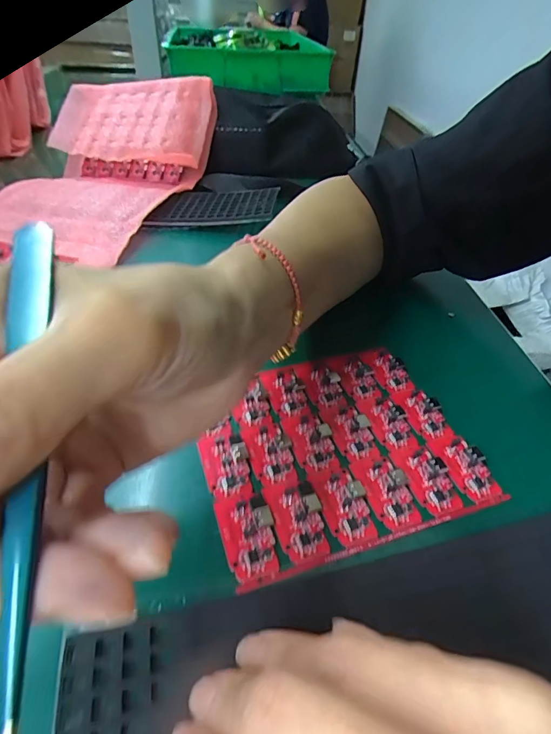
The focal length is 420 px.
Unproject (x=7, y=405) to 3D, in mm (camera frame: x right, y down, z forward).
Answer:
(-52, 7, 80)

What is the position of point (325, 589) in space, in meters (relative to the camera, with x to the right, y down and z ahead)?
(0.019, 0.085, 0.159)

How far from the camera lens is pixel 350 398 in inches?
9.35

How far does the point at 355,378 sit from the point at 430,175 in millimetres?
133

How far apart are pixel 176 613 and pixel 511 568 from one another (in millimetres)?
131

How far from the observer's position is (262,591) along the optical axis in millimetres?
158

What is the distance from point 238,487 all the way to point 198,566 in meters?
0.037

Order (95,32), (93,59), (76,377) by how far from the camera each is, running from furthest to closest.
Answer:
(93,59) → (95,32) → (76,377)

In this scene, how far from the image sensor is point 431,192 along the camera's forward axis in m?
0.255

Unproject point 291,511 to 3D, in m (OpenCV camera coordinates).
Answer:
(0.007, 0.064, 0.183)

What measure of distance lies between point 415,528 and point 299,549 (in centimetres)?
5.2

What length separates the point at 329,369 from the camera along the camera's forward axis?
253 mm

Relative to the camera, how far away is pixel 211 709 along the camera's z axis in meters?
0.118

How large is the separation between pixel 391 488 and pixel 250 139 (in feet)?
1.476

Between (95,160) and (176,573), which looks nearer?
(176,573)

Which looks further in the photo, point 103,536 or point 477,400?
point 477,400

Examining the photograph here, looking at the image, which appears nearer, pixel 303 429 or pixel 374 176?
pixel 303 429

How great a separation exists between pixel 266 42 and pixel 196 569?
1.366m

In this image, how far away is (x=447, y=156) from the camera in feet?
0.820

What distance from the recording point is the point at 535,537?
0.576 ft

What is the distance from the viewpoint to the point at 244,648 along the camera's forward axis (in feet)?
0.455

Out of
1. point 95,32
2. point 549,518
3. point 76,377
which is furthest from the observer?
point 95,32

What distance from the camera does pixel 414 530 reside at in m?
0.180
